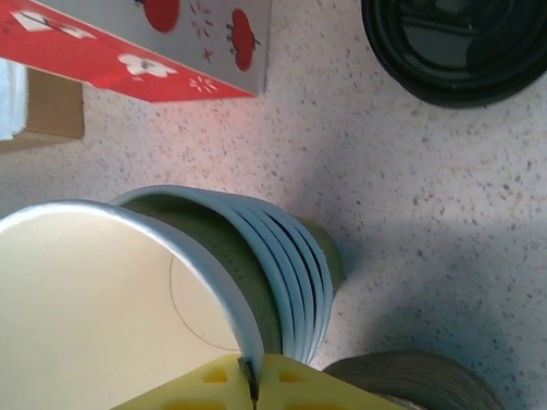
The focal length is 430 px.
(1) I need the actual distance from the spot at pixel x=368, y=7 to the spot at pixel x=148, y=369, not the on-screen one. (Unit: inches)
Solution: 7.5
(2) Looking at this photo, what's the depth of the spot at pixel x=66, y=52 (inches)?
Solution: 9.9
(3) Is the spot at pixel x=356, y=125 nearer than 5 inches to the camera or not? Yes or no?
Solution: No
